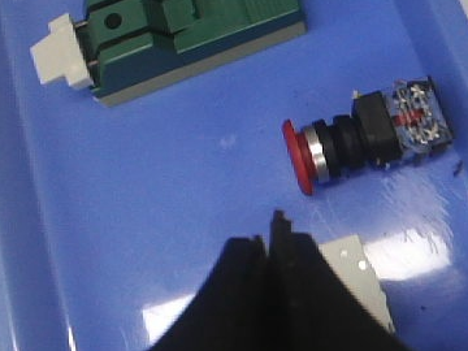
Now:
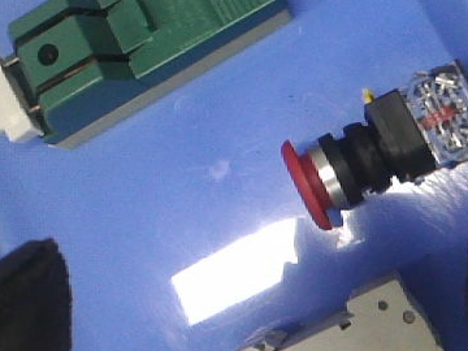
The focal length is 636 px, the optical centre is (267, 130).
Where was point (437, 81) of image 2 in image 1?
[411, 90]
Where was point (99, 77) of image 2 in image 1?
[150, 44]
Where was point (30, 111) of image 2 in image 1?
[88, 64]
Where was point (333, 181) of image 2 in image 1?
[320, 155]
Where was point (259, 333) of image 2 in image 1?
hidden
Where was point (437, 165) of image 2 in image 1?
[402, 155]
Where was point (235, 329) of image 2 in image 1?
hidden
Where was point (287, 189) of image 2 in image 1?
[281, 163]
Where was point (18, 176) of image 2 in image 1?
[61, 123]
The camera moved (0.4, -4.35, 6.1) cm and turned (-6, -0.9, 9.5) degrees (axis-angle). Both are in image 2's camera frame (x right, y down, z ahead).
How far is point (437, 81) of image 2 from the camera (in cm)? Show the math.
Match in image 1: (411, 90)
Lens distortion: small
Without the rotation = (411, 90) rotated by (6, 0.9, -9.5) degrees = (409, -2)
Shift in y = -2 − 81 = -83 px
Pixels from centre = -2 − 130 = -132 px
Depth = (focal length × move down − pixels from centre × move ahead) ÷ shift = (636 × (-4.35) − (-132) × 6.1) ÷ (-83) = (-2766.6 − (-805.2)) ÷ (-83) = -1961.4 ÷ (-83) = 23.6 cm
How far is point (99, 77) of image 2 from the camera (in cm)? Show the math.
Match in image 1: (150, 44)
Lens distortion: small
Without the rotation = (150, 44) rotated by (6, 0.9, -9.5) degrees = (140, -4)
Shift in y = -4 − 77 = -81 px
Pixels from centre = -4 − 130 = -134 px
Depth = (focal length × move down − pixels from centre × move ahead) ÷ shift = (636 × (-4.35) − (-134) × 6.1) ÷ (-81) = (-2766.6 − (-817.4)) ÷ (-81) = -1949.2 ÷ (-81) = 24.1 cm
